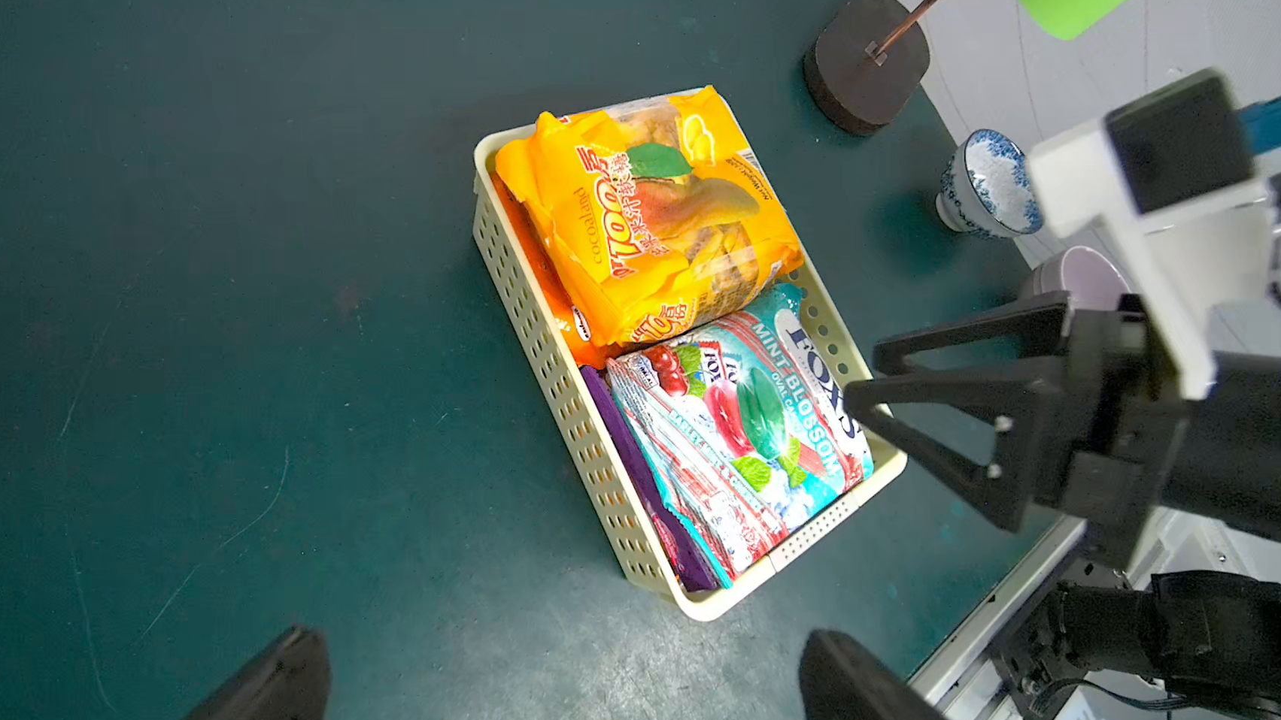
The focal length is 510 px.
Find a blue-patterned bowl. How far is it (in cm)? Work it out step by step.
Position in the image: (987, 204)
Edges: (967, 139), (996, 237)
Apparent size = sqrt((996 - 967)**2 + (237 - 139)**2) = 102 px
Actual size ~ 10.0 cm
Distance from the camera = focal length * actual size / apparent size = 510 * 10.0 / 102 = 50.0 cm
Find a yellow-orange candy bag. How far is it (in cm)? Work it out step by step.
Position in the image: (641, 186)
Edges: (597, 111), (710, 319)
Apparent size = sqrt((710 - 597)**2 + (319 - 111)**2) = 237 px
Actual size ~ 13.2 cm
Distance from the camera = focal length * actual size / apparent size = 510 * 13.2 / 237 = 28.4 cm
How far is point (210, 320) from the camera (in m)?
0.31
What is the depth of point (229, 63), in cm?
34.9
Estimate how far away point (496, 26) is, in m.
0.42
